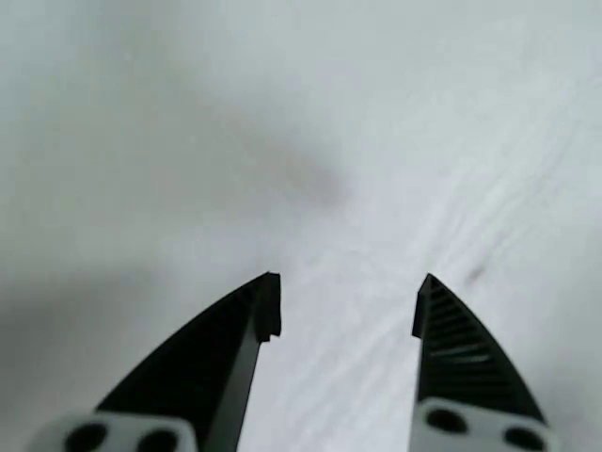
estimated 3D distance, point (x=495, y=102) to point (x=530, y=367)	10.9 centimetres
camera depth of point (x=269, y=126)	17.3 centimetres
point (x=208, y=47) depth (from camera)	17.5 centimetres
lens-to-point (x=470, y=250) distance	17.2 centimetres
